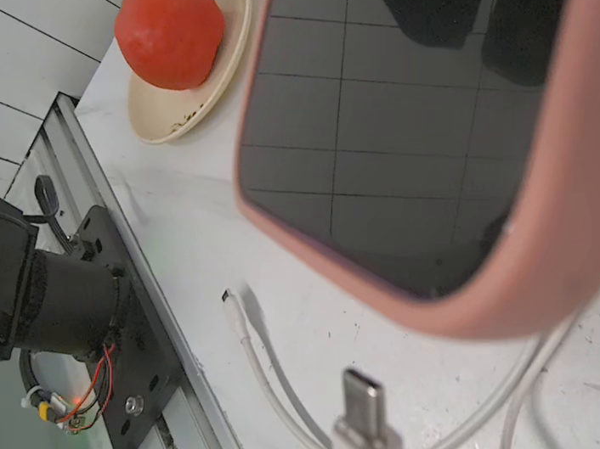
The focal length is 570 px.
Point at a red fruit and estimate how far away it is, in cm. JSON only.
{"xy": [170, 22], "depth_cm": 39.9}
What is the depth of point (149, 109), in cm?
46.9
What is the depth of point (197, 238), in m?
0.394
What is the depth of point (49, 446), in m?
0.435
